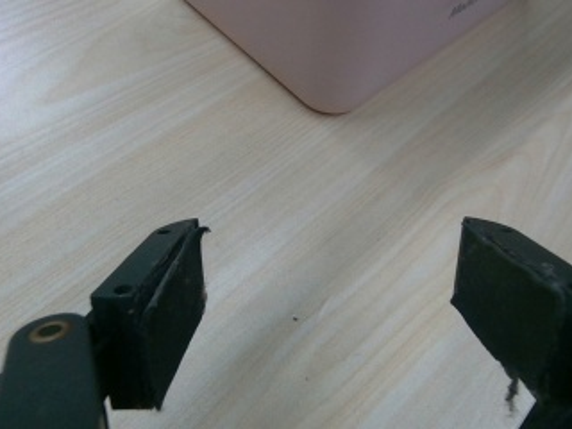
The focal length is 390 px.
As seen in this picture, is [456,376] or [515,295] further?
[456,376]

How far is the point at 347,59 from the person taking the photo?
16.4 cm

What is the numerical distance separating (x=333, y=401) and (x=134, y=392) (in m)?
0.087

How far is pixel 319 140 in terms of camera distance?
191 mm

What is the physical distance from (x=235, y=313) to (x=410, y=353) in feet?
0.226

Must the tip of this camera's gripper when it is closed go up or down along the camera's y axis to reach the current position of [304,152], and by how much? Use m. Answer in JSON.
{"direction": "up", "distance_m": 0.037}

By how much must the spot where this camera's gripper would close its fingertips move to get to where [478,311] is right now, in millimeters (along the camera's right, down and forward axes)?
(31, 15, -25)

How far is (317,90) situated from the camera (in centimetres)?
18.4

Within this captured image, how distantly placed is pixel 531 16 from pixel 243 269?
10.03 inches

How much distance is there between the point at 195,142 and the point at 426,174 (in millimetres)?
112

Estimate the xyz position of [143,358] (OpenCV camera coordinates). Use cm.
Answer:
(-2.5, 2.5, 6.8)

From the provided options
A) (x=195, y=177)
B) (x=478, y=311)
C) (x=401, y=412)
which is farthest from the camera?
(x=195, y=177)

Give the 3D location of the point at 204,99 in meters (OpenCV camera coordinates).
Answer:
(-0.041, -0.059, 0.199)

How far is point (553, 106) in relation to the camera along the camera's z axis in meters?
0.213

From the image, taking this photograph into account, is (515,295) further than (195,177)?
No

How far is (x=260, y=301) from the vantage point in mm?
153

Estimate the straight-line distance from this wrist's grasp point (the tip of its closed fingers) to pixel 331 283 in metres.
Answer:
0.049

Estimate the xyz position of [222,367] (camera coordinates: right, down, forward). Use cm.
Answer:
(-2.3, 5.5, 14.1)

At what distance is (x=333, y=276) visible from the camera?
0.159 meters

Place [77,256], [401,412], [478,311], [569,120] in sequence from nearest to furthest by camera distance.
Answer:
[478,311] < [401,412] < [77,256] < [569,120]

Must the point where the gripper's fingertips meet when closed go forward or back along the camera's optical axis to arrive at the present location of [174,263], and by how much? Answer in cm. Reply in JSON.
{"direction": "back", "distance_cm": 3.1}

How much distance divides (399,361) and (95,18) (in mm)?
239

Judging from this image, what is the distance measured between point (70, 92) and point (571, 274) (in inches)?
8.54

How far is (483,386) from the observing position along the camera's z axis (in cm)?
14.2

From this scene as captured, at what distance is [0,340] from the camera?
0.141 metres

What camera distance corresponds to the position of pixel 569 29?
24.7 centimetres
